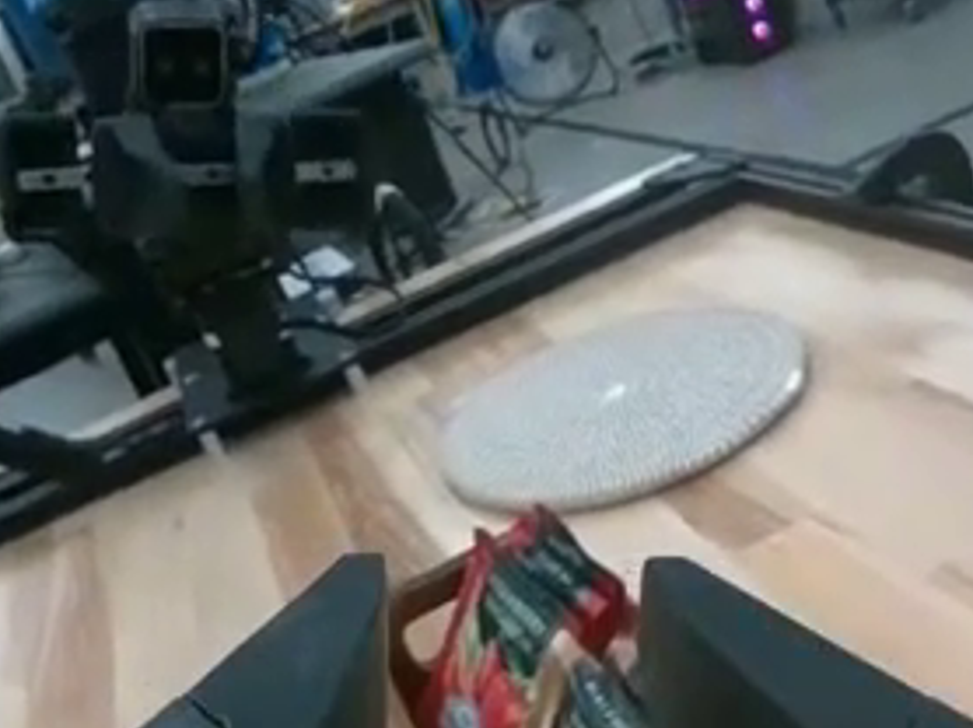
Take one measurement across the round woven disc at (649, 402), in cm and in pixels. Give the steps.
True size: about 18.9 cm
Endpoints: (443, 472), (801, 352)
Apparent size = sqrt((801 - 443)^2 + (472 - 352)^2) = 378 px
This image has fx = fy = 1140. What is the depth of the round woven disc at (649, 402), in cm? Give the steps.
Depth = focal length * true size / apparent size = 1140 * 18.9 / 378 = 57.0 cm
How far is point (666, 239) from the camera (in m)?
0.805
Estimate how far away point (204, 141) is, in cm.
57.8
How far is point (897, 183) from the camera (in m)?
0.676
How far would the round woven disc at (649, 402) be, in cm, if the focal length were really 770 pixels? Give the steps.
Depth = focal length * true size / apparent size = 770 * 18.9 / 378 = 38.5 cm
